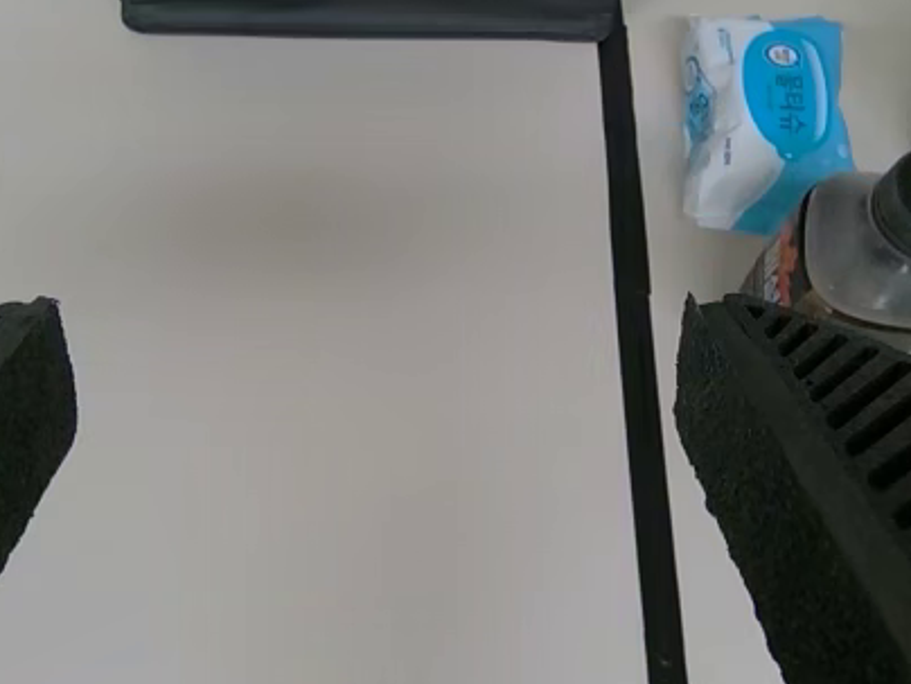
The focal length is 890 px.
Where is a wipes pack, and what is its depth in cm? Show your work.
Position in the image: (765, 132)
Endpoints: (686, 126), (844, 126)
Size in pixels = 844 - 686 = 158 px
Physical size ~ 8.3 cm
Distance from the camera = focal length * physical size / size in pixels = 890 * 8.3 / 158 = 46.8 cm
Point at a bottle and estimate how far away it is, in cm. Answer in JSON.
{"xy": [871, 256], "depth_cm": 33.5}
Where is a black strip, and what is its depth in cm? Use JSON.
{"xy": [621, 129], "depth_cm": 51.9}
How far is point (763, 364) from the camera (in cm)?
9.5
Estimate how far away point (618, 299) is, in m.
0.474
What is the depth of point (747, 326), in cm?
10.2
